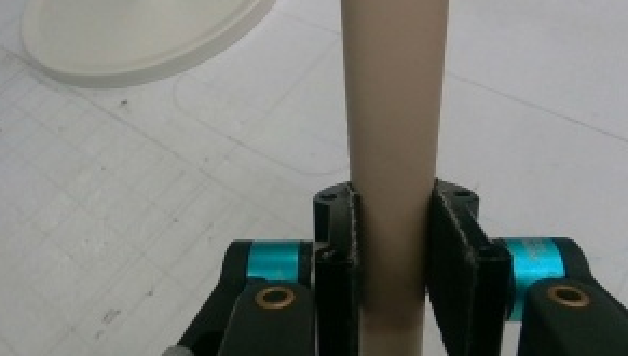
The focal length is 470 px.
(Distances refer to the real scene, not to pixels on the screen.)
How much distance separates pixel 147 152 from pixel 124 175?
0.02 meters

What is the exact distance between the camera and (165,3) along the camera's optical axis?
351mm

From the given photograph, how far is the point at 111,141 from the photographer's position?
29.6 cm

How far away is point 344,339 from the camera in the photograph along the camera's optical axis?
7.5 cm

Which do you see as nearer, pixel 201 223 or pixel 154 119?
pixel 201 223

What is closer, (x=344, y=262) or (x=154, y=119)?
(x=344, y=262)

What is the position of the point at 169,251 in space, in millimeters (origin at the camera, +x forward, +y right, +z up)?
(241, -73, -38)

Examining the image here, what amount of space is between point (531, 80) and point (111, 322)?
250mm

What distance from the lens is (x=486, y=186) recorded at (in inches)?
8.75

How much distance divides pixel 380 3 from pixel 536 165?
0.18m

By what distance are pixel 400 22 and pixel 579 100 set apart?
0.682ft

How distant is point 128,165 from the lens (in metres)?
0.28

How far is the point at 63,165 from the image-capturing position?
11.52 inches

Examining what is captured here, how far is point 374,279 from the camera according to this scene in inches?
3.66

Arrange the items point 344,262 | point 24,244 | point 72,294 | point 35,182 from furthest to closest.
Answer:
1. point 35,182
2. point 24,244
3. point 72,294
4. point 344,262

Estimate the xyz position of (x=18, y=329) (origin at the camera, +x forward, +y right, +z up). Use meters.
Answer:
(0.234, -0.145, -0.075)

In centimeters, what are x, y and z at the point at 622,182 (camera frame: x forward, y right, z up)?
(20.8, 14.3, -0.2)

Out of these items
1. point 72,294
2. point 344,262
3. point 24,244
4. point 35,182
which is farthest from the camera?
point 35,182

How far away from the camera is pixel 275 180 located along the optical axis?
0.826 feet

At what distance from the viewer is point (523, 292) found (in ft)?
0.24

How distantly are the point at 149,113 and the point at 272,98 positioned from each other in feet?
0.26

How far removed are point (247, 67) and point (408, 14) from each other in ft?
0.81

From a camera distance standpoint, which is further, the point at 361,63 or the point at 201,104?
the point at 201,104
